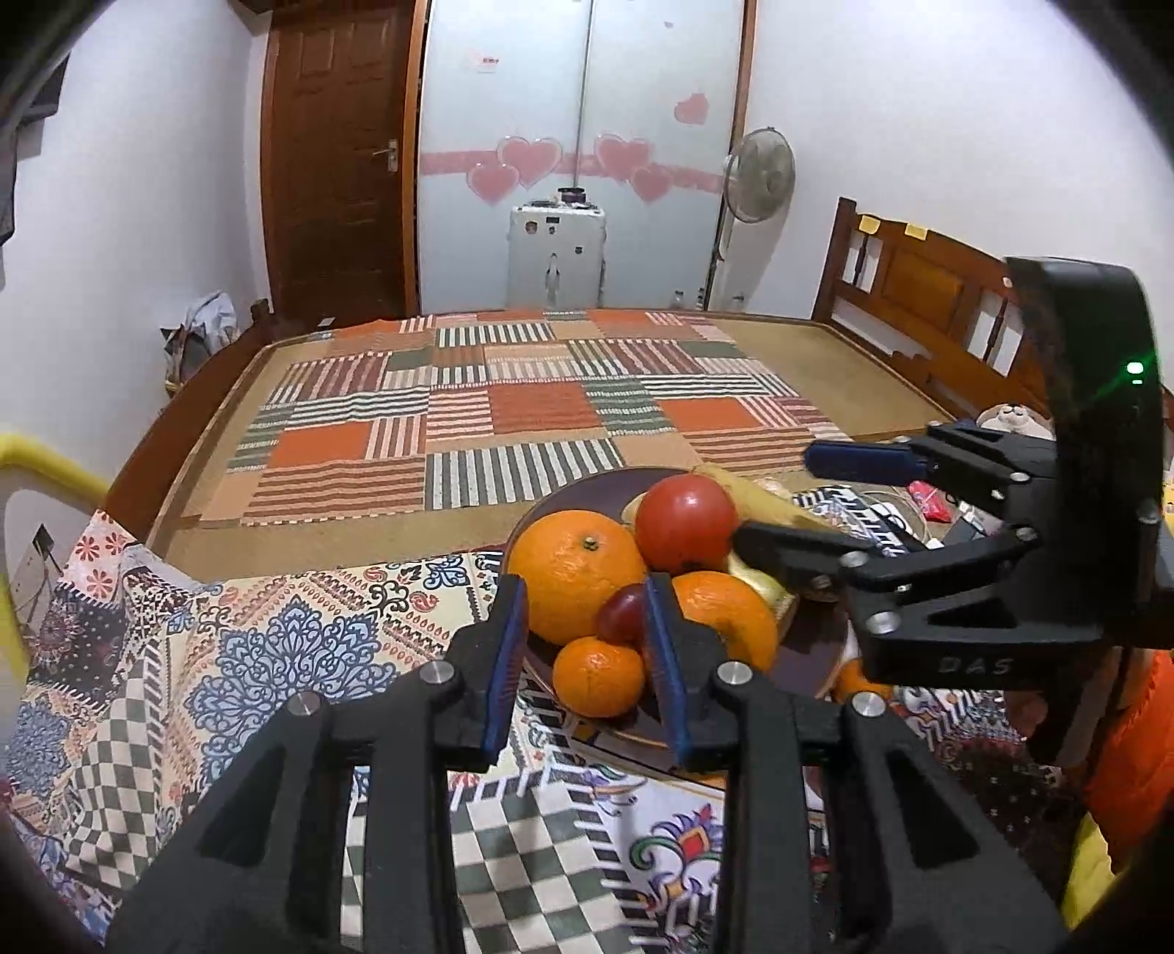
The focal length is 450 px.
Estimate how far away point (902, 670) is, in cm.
8.5
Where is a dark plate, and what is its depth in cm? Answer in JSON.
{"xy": [580, 492], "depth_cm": 29.1}
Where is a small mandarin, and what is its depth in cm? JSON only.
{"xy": [599, 676], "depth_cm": 16.0}
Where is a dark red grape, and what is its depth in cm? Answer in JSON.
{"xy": [622, 613], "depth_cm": 17.1}
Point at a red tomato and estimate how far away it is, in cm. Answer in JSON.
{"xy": [687, 522], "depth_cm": 19.7}
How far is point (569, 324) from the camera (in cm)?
114.9
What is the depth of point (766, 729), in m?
0.061
